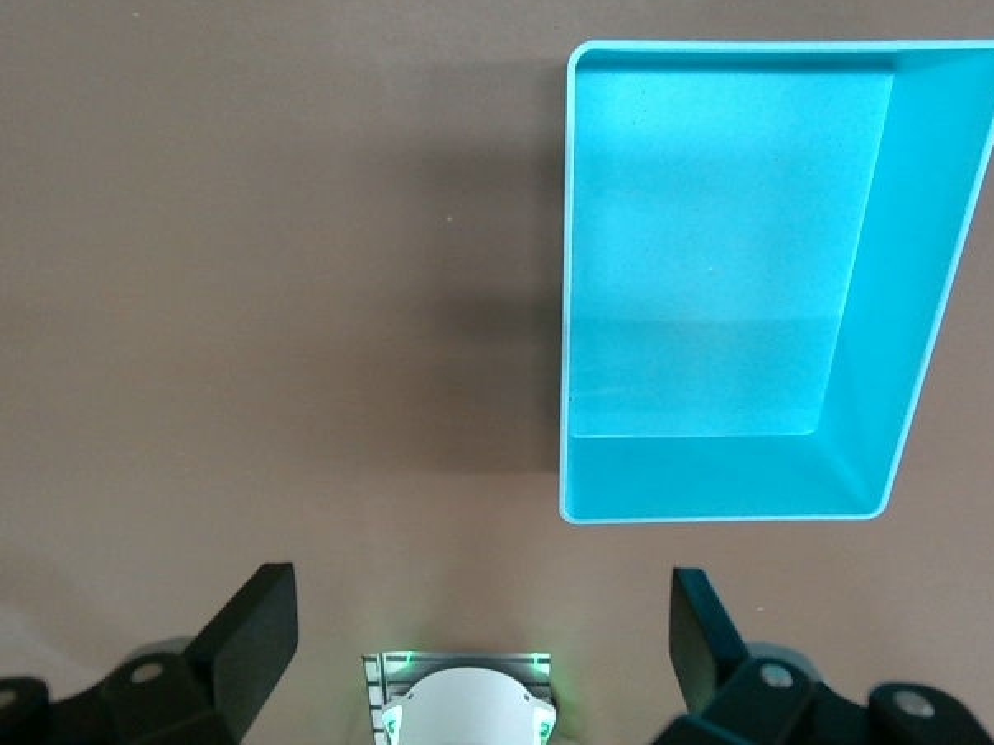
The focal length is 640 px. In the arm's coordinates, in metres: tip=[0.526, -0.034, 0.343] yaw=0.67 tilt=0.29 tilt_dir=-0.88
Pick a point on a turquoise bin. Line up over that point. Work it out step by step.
Turquoise bin: at (770, 196)
Where the gripper would land: (507, 248)
Error right in the picture ≈ 0.194 m
Error up in the picture ≈ 0.036 m
Picture right, in the arm's axes = (cos(yaw), sin(yaw)) = (cos(0.67), sin(0.67)) = (0.784, 0.621)
Picture up, in the arm's axes = (-sin(yaw), cos(yaw)) = (-0.621, 0.784)
Move = error right × picture right + error up × picture up = 0.194 × (0.784, 0.621) + 0.036 × (-0.621, 0.784) = (0.130, 0.149) m
New position = tip + move = (0.526, -0.034) + (0.130, 0.149) = (0.656, 0.115) m
Distance to move = √(0.130² + 0.149²) = 0.198 m
Lined up before moving (within 0.02 m)? 0.198 ≥ 0.02, so no
